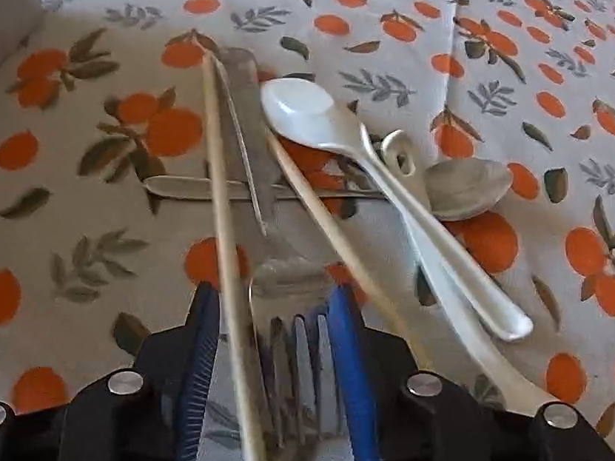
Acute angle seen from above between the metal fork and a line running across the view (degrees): 79°
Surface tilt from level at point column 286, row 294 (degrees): 1°
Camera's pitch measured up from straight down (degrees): 33°
